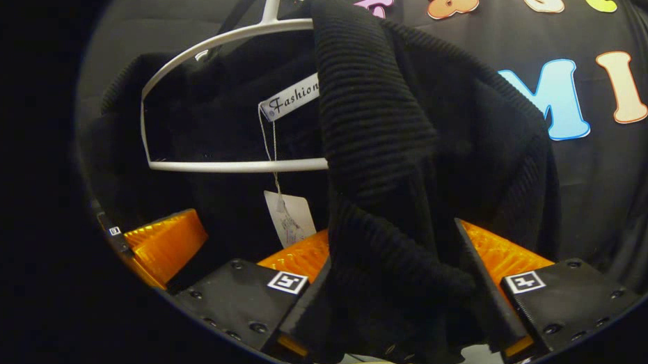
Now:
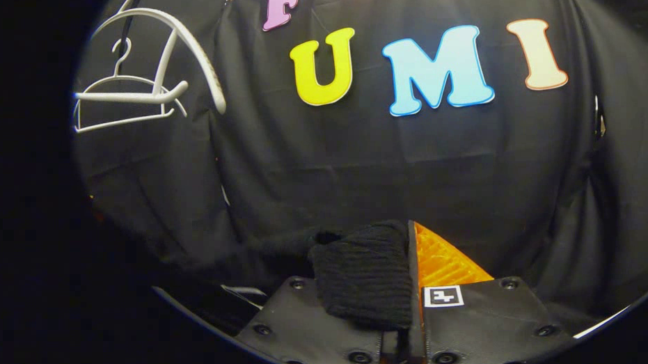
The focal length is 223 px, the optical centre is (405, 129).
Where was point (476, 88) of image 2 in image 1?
[574, 123]
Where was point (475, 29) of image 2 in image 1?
[571, 63]
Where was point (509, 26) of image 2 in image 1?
[599, 59]
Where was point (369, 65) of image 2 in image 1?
hidden
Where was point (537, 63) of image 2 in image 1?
[624, 97]
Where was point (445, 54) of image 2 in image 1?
[545, 88]
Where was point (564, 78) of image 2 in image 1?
[645, 111]
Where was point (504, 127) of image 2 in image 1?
[595, 158]
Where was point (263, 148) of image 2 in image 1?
hidden
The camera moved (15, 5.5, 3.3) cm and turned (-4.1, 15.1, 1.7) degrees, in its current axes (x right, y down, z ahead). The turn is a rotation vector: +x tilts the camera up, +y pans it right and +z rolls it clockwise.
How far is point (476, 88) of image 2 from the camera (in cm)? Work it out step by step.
Same point in image 1: (574, 123)
Lens distortion: too large to triangulate
Estimated depth ≈ 63.0 cm
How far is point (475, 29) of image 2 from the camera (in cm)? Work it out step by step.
Same point in image 1: (571, 63)
Lens distortion: too large to triangulate
Estimated depth ≈ 63.0 cm
